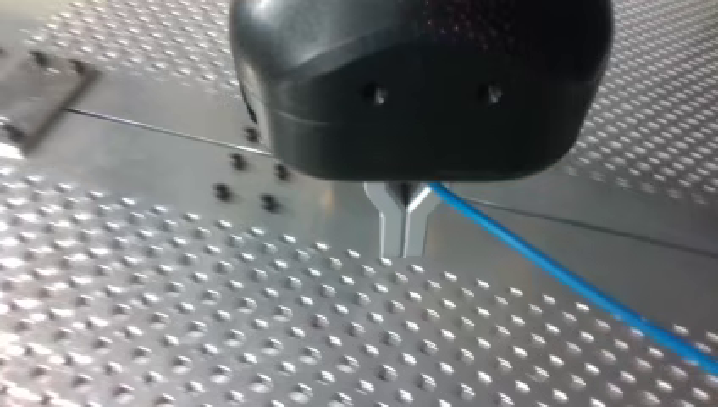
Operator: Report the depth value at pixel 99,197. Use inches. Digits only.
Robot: 12.4
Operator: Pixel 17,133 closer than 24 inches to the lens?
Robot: Yes.
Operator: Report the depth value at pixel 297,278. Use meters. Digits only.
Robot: 0.296
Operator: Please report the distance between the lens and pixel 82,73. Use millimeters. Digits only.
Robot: 384
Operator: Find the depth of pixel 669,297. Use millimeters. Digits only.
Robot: 325
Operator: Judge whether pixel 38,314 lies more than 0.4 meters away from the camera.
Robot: No.
